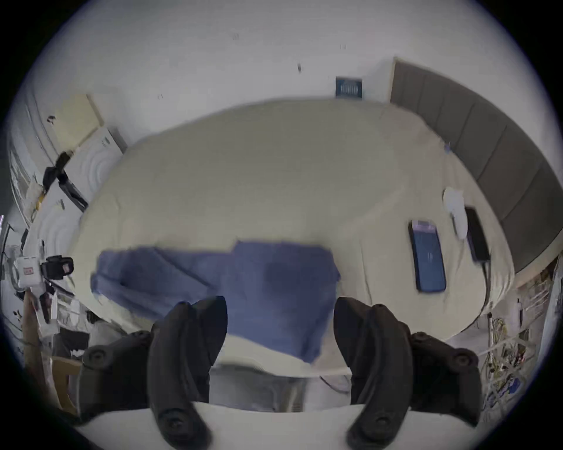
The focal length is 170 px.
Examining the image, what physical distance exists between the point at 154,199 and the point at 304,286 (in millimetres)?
518

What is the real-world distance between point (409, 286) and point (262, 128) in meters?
0.659

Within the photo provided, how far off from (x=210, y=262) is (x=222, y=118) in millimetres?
807

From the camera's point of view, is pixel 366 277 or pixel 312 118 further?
pixel 312 118

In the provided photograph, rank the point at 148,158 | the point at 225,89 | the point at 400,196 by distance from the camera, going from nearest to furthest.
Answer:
the point at 400,196
the point at 148,158
the point at 225,89

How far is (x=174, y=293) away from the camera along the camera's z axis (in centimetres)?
26.0

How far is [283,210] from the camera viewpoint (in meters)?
0.343

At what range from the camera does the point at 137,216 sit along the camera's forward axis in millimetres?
406

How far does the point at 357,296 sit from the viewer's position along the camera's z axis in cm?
24.0

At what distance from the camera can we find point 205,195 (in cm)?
40.0

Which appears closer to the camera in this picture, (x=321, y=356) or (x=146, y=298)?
(x=321, y=356)

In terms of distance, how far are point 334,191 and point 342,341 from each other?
0.317 metres

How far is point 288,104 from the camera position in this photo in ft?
2.363

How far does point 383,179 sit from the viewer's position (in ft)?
1.152

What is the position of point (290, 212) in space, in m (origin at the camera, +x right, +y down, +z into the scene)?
(0.017, -0.027, 0.338)

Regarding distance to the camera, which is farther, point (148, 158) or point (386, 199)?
point (148, 158)

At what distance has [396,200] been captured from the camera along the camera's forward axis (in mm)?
318

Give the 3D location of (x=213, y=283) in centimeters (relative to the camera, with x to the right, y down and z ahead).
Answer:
(-11.7, 10.0, 25.9)

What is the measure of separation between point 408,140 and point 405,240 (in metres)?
0.400

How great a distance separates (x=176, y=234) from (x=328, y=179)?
0.382 meters

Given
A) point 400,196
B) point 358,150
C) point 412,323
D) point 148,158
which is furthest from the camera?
point 148,158

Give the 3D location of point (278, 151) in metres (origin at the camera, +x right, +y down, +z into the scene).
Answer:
(-0.009, -0.215, 0.458)

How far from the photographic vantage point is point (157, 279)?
281 millimetres
